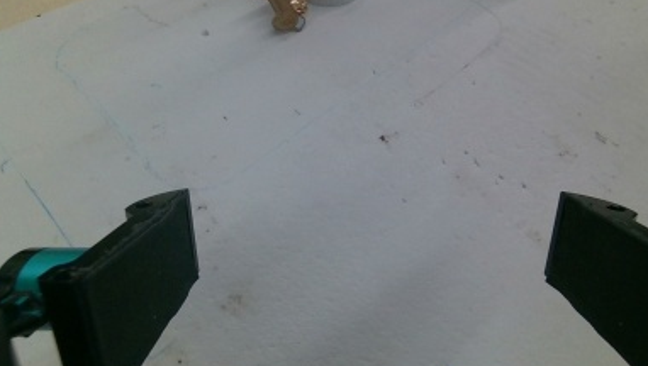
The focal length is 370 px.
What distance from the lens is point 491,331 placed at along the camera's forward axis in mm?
176

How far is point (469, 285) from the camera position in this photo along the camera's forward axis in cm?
18.7

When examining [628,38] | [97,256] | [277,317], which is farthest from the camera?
[628,38]

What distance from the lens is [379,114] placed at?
0.24 meters

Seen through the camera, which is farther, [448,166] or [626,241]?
[448,166]

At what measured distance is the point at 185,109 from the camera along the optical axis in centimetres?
23.8

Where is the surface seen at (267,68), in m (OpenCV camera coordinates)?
(-0.039, -0.080, 0.259)

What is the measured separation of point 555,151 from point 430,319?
0.462ft

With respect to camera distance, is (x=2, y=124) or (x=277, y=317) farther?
(x=2, y=124)

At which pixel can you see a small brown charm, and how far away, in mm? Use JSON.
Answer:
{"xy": [284, 0], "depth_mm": 268}

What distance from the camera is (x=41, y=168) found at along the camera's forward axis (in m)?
0.21

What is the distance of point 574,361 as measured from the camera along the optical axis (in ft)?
0.56

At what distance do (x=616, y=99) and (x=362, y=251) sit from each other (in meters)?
0.22

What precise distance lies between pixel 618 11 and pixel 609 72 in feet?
0.28

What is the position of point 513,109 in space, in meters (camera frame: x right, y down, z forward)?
(0.130, -0.051, 0.248)

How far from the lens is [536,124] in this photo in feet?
0.79

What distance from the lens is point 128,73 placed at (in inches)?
9.92

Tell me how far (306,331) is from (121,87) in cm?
19.7
